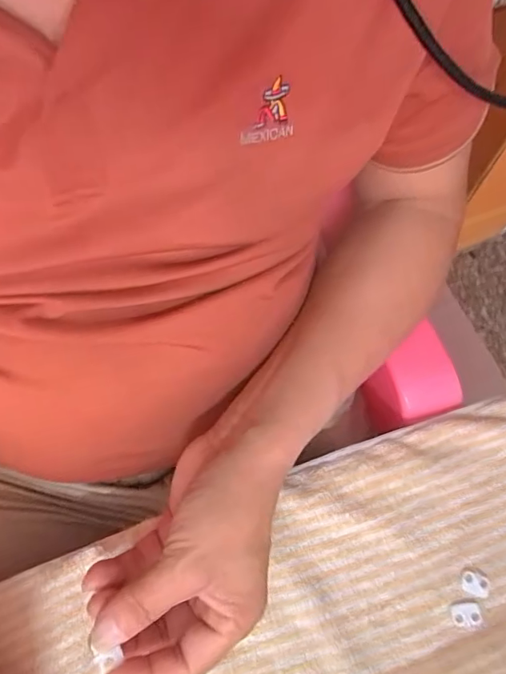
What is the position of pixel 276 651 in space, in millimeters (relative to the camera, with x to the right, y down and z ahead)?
(15, 194, 296)

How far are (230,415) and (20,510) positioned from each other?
20.7 cm

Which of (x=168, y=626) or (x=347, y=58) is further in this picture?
(x=168, y=626)

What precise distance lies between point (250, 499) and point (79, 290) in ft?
0.469

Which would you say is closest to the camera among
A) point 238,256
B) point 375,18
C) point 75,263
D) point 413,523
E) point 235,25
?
point 235,25

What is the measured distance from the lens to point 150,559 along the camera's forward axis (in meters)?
0.281

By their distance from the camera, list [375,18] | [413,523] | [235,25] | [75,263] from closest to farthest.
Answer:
[235,25] → [375,18] → [75,263] → [413,523]

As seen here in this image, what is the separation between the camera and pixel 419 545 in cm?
31.6

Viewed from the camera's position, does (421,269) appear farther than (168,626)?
Yes

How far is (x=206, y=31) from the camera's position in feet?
0.630

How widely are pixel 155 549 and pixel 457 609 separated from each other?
193 mm

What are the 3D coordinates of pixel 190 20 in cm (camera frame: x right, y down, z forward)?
(-2.4, -12.3, 18.7)

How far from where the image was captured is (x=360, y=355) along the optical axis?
1.006 feet

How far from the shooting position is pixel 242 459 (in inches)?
10.02

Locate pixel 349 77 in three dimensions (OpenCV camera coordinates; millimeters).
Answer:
(46, -123, 228)

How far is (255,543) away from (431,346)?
0.684 feet

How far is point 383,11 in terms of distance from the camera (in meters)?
0.214

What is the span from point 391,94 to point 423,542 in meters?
0.271

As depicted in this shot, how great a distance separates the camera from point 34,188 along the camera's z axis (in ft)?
0.733

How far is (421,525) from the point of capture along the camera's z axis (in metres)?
0.321

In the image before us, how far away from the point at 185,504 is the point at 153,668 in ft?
0.271

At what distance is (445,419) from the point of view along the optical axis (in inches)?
13.62

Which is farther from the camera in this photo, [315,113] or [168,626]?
[168,626]
